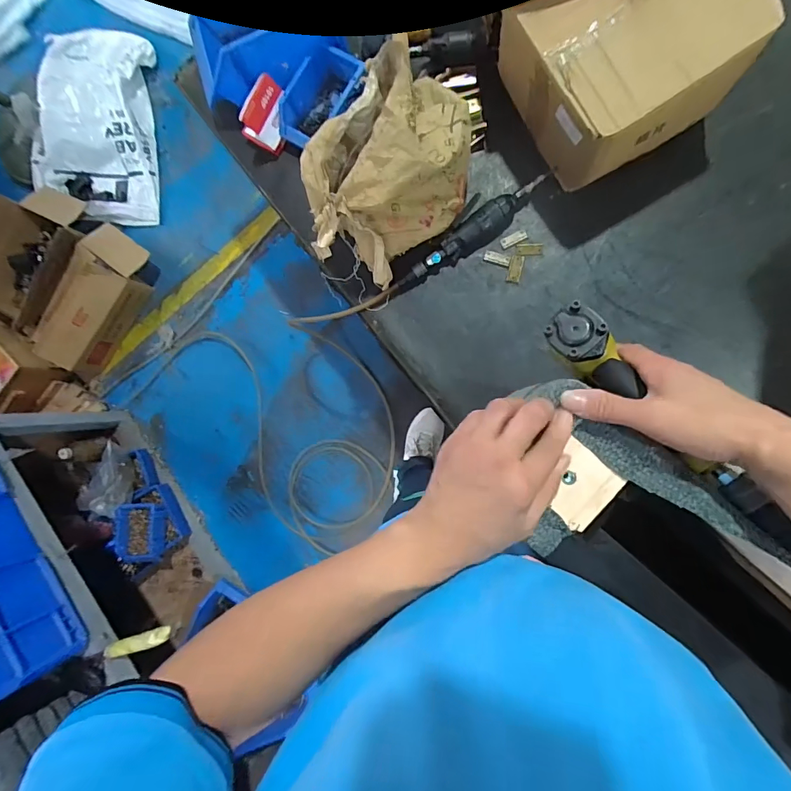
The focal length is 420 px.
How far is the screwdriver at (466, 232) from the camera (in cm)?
82.5
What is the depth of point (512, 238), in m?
0.834
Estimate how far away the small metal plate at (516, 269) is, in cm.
83.5
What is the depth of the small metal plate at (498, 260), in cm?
84.1
